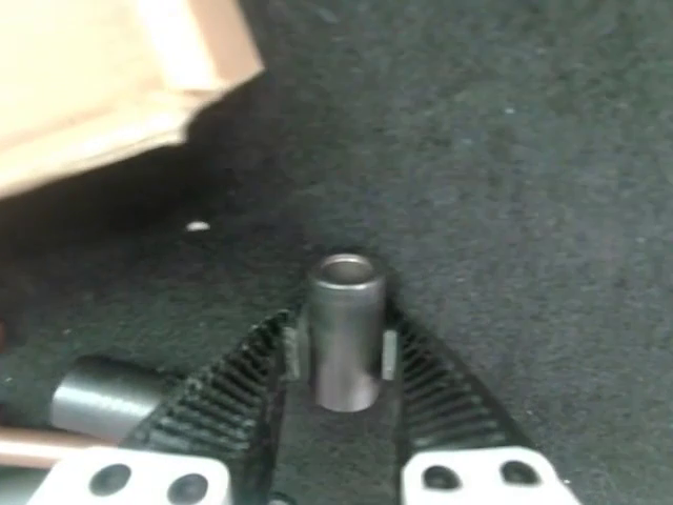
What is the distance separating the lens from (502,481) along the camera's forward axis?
7.7cm

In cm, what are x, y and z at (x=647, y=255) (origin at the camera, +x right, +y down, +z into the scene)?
(6.9, 0.2, 10.5)

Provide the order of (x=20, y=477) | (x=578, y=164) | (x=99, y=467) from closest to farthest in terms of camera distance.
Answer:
(x=99, y=467), (x=578, y=164), (x=20, y=477)

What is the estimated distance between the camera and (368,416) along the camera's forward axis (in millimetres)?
134

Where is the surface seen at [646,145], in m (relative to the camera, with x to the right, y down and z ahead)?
(0.063, -0.020, 0.096)

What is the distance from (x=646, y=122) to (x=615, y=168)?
0.010 meters

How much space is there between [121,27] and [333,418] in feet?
0.361

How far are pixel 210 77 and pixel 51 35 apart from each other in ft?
0.191

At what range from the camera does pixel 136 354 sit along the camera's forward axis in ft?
0.451

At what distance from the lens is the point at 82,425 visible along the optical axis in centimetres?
13.4

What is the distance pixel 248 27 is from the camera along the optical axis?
0.097 m

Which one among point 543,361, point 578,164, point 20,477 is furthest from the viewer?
point 20,477

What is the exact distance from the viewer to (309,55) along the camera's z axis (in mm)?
97

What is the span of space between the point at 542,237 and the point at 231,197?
71 mm

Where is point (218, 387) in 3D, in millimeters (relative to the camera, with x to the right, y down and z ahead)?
(-23, 29, 99)

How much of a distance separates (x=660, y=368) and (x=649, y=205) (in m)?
0.044

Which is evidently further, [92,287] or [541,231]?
[92,287]

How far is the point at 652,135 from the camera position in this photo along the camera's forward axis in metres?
0.095

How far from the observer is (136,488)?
0.242 ft

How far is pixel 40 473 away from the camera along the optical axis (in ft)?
0.521

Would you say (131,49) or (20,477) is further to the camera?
(20,477)

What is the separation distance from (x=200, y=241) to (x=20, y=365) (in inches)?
2.96
